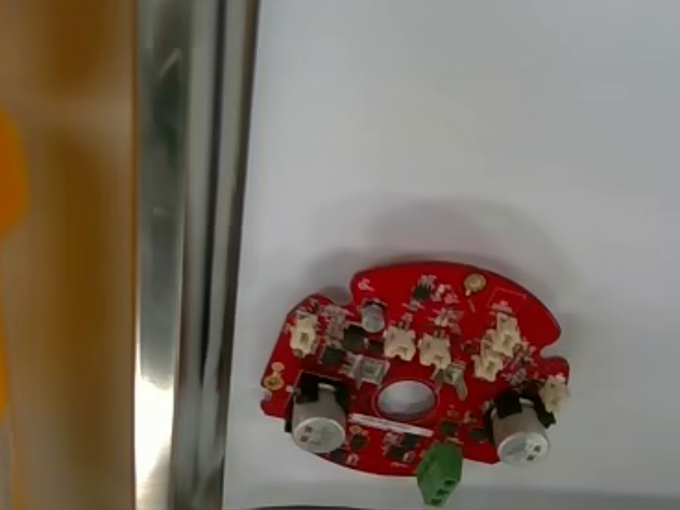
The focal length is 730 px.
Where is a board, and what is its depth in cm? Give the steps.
Position in the image: (412, 381)
Endpoints: (264, 388), (542, 351)
Size in the image = √((542 - 264)² + (388 - 351)²) = 280 px
Physical size ≈ 8.5 cm
Distance from the camera = focal length × physical size / size in the image = 730 × 8.5 / 280 = 22.2 cm
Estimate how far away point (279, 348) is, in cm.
21.5
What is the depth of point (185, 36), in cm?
16.0
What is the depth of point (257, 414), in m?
0.23
